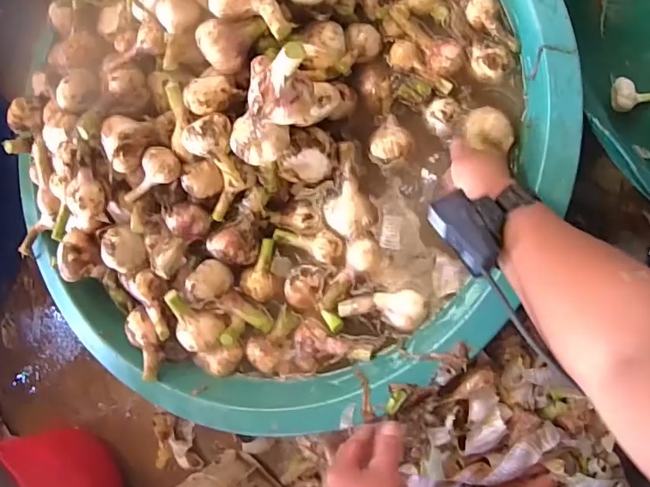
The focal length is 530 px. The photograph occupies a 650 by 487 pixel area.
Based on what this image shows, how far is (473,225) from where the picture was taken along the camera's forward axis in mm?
401

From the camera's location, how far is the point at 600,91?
0.606 meters

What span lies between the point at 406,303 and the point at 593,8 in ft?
1.537

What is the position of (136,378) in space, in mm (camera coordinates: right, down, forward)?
(-230, 171, 611)

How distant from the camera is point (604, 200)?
61.0 centimetres

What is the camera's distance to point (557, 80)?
17.81 inches

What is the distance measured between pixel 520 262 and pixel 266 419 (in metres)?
0.329

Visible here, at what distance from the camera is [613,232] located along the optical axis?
1.944ft

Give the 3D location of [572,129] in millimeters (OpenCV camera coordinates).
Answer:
(232, -102, 447)

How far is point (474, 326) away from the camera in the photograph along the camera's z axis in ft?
1.587

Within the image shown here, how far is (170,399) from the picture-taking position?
0.593m

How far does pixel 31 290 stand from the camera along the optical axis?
0.989m

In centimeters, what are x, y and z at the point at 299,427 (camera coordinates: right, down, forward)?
(-2.6, 20.3, 55.4)

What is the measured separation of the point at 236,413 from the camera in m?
0.564
